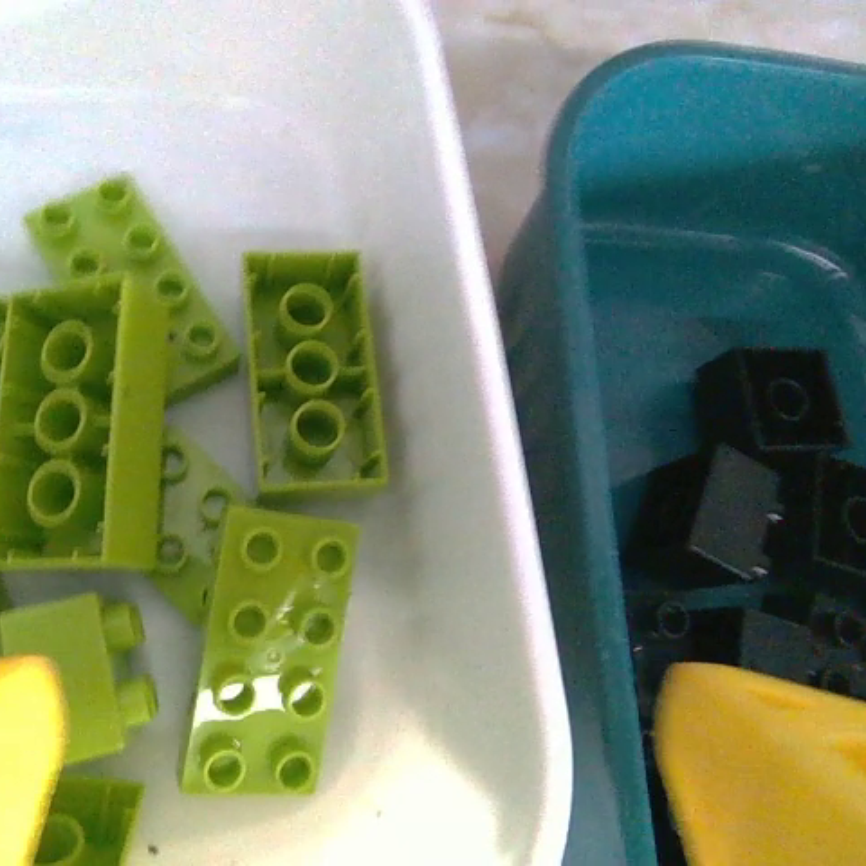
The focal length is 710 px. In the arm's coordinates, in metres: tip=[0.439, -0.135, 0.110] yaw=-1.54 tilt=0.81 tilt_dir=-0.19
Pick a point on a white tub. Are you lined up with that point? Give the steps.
White tub: at (475, 596)
Going straight down, the gripper lands at: (288, 691)
Gap right in the image: about 0.034 m
Gap up in the image: about 0.019 m
Image right, in the arm's axes = (cos(yaw), sin(yaw)) = (cos(-1.54), sin(-1.54)) = (0.031, -1.000)
Image up, in the arm's axes = (-sin(yaw), cos(yaw)) = (1.000, 0.031)
Move = gap right * image right + gap up * image up = 0.034 * (0.031, -1.000) + 0.019 * (1.000, 0.031) = (0.020, -0.033) m
Goal = tip + move = (0.439, -0.135) + (0.020, -0.033) = (0.459, -0.168) m
Length of the move = sqrt(0.020^2 + (-0.033)^2) = 0.039 m
Lined up (within 0.02 m)? 0.039 >= 0.02, so no
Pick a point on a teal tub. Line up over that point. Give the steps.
Teal tub: at (601, 235)
Going straight down, the gripper lands at: (288, 691)
Gap right in the image: about 0.098 m
Gap up in the image: about 0.140 m
Image right, in the arm's axes = (cos(yaw), sin(yaw)) = (cos(-1.54), sin(-1.54)) = (0.031, -1.000)
Image up, in the arm's axes = (-sin(yaw), cos(yaw)) = (1.000, 0.031)
Move = gap right * image right + gap up * image up = 0.098 * (0.031, -1.000) + 0.140 * (1.000, 0.031) = (0.143, -0.094) m
Goal = tip + move = (0.439, -0.135) + (0.143, -0.094) = (0.582, -0.229) m
Length of the move = sqrt(0.143^2 + (-0.094)^2) = 0.171 m
Lined up to begin with (within 0.02 m)? 0.171 >= 0.02, so no
